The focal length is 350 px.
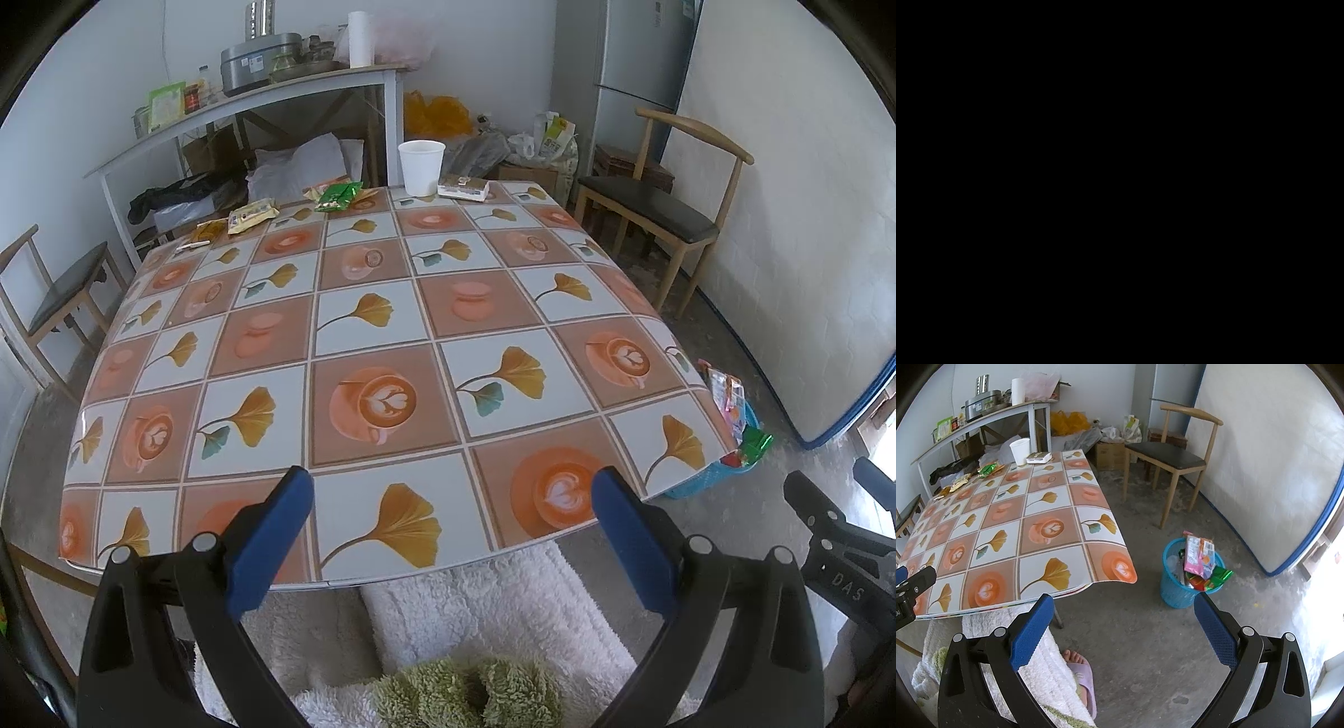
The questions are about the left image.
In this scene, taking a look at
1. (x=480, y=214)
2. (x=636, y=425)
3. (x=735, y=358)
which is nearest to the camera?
(x=636, y=425)

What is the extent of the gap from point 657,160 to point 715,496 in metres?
1.599

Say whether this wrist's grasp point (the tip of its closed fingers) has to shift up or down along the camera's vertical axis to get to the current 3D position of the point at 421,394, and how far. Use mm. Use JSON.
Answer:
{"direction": "up", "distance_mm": 22}

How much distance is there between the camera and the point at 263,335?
27.3 cm

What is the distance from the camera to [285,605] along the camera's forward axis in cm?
20.7

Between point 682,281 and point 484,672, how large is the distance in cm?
161.6

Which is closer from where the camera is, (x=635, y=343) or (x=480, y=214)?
(x=635, y=343)

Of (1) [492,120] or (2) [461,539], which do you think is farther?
(1) [492,120]

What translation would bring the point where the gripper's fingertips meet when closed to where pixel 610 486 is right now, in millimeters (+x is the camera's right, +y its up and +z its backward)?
(51, 0, 36)

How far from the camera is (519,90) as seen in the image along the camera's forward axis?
59.19 inches

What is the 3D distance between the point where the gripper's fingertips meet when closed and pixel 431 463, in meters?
0.072

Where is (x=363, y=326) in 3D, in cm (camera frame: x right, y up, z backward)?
(-7.1, 4.2, -28.0)

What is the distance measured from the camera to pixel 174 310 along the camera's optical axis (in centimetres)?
30.6

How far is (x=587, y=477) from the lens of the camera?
0.191 metres

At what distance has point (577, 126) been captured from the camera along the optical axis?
136.3cm

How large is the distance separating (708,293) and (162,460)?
1.682m

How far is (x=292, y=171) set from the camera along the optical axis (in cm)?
113.9

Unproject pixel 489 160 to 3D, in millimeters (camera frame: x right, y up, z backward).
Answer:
(174, 904, -1228)

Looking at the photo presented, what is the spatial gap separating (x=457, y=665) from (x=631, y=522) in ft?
0.560

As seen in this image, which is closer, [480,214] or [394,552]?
[394,552]

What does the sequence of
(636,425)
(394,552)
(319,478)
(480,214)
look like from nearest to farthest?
(394,552), (319,478), (636,425), (480,214)

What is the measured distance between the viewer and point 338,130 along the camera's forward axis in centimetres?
131.0

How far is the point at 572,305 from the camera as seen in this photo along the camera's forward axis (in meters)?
0.305

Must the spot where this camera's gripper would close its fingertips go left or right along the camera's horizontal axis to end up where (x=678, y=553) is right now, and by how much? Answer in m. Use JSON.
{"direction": "right", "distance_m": 0.055}

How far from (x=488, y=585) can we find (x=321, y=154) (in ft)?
5.082

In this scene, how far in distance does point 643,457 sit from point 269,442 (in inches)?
9.77

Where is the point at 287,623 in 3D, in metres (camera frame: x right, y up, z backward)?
(-0.126, -0.192, -0.194)
